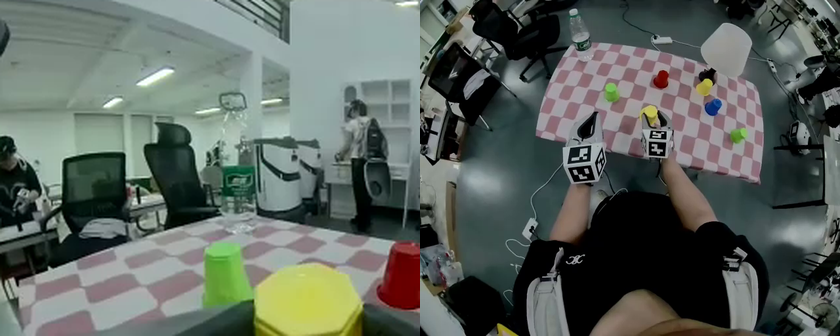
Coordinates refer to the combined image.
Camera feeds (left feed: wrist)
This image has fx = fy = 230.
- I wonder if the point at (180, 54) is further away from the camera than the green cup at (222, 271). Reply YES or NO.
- YES.
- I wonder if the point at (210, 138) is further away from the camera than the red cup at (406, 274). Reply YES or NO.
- YES.
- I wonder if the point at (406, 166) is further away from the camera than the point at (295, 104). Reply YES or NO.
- NO.
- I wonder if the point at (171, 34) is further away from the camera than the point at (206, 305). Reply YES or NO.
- YES.
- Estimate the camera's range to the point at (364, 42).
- Around 2.67 m.
